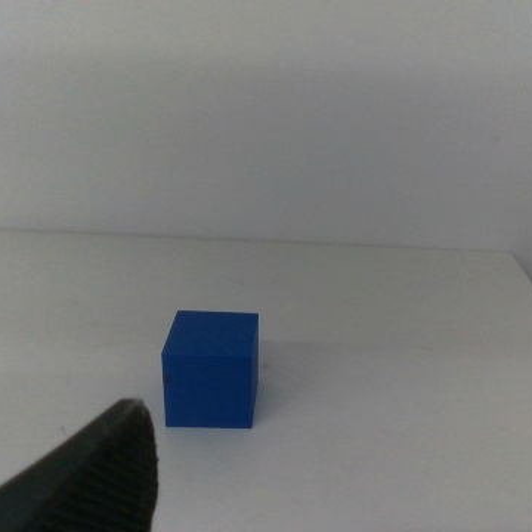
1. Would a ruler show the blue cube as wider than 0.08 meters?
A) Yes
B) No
B) No
